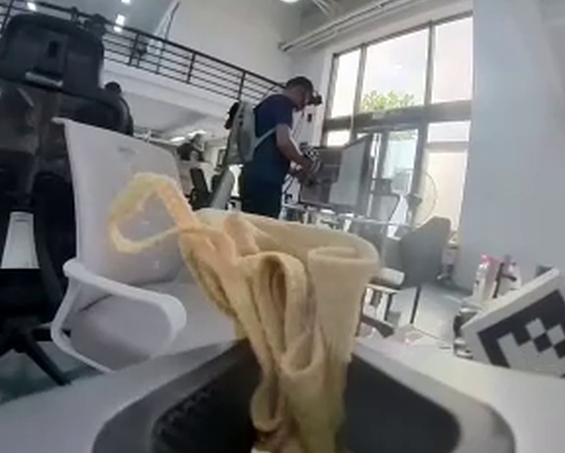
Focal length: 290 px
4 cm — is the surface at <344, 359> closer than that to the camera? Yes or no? no
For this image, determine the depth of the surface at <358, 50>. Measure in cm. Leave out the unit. 550.9
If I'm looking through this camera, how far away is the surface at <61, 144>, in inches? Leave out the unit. 26.6
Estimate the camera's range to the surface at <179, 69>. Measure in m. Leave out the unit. 5.293
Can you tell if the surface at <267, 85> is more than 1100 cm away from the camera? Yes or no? no
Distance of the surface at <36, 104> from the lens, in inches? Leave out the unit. 22.9
